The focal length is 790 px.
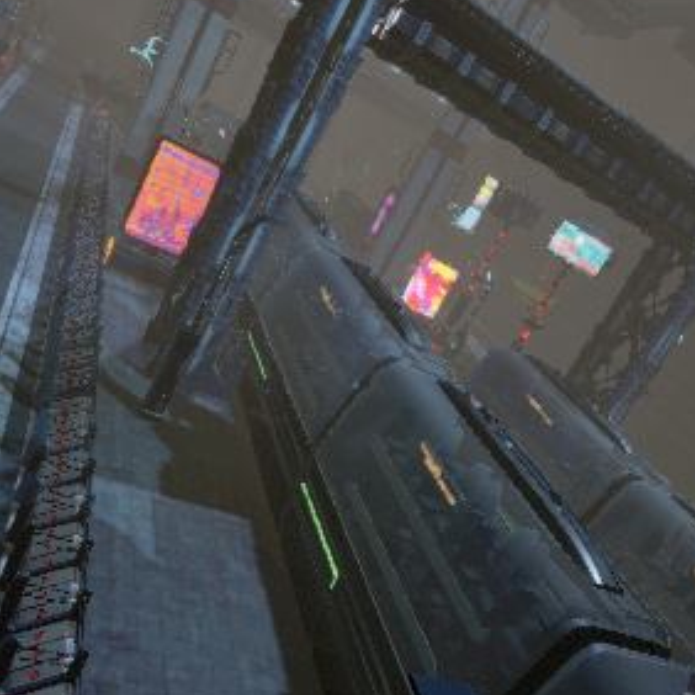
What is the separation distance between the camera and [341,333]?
1976 centimetres

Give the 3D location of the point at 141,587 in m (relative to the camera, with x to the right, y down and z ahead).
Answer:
(-3.48, 4.21, 13.71)

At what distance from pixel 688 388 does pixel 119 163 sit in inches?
1227

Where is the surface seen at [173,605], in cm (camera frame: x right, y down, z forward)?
(-295, 452, 1367)

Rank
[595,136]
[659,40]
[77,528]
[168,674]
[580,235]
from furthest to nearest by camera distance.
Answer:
[659,40], [580,235], [595,136], [77,528], [168,674]

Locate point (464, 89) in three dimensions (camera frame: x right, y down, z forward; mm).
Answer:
(3138, -6486, 20864)

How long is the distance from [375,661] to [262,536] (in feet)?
19.2

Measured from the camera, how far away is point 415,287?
60.4m

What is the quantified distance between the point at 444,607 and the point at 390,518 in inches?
103

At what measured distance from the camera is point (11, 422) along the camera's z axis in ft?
54.6

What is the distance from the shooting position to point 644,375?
2549 cm

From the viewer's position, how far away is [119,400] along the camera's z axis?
1980 centimetres

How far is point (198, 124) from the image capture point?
49.0 metres

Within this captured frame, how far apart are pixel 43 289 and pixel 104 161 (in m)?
17.2

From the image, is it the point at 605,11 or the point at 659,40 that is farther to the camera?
the point at 659,40

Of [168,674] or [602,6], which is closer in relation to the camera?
[168,674]

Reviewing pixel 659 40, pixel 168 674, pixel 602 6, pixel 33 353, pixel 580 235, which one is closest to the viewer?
pixel 168 674

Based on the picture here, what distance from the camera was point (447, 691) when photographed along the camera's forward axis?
508 cm

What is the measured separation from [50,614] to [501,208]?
30.4 m

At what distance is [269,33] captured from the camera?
6691 cm

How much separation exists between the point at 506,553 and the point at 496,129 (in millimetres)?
13529

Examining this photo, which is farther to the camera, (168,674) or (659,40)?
(659,40)

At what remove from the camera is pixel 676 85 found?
7716 cm
